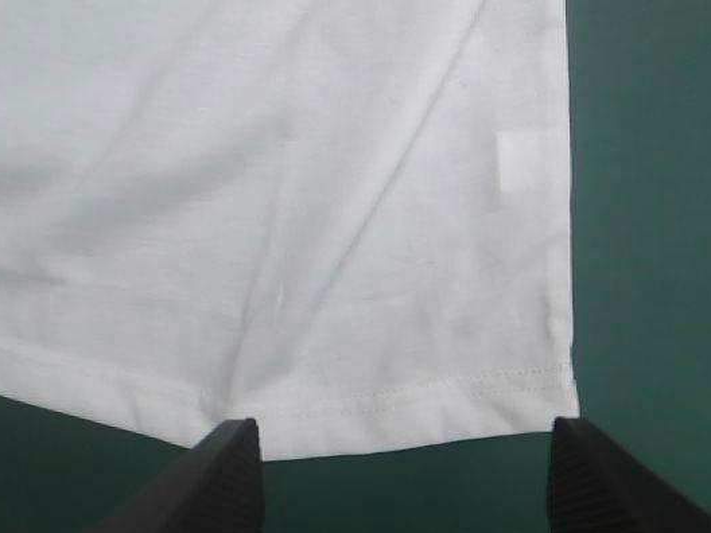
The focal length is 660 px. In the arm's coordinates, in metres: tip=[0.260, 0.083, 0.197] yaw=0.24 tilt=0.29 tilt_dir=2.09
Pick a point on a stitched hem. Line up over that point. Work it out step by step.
Stitched hem: pixel (408, 391)
Where the gripper would land: (422, 356)
Error right in the image: about -0.004 m
Error up in the image: about -0.012 m
Image right, in the arm's axes = (cos(yaw), sin(yaw)) = (cos(0.24), sin(0.24)) = (0.971, 0.238)
Image up, in the arm's axes = (-sin(yaw), cos(yaw)) = (-0.238, 0.971)
Move = error right * image right + error up * image up = -0.004 * (0.971, 0.238) + (-0.012) * (-0.238, 0.971) = (-0.001, -0.013) m
Goal = tip + move = (0.260, 0.083) + (-0.001, -0.013) = (0.259, 0.070) m
Length of the move = sqrt((-0.001)^2 + (-0.013)^2) = 0.013 m
Lined up already (within 0.02 m)? 0.013 < 0.02, so yes
